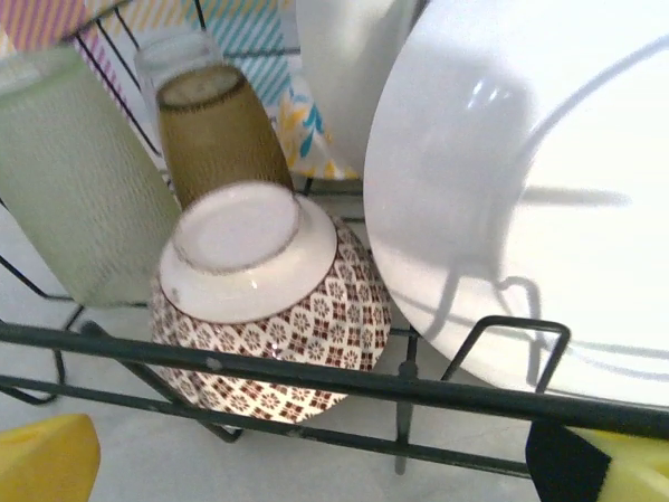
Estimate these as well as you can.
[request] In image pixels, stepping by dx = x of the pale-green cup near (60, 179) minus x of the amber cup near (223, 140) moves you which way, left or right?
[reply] left
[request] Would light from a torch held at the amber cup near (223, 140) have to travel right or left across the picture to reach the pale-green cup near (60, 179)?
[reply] left
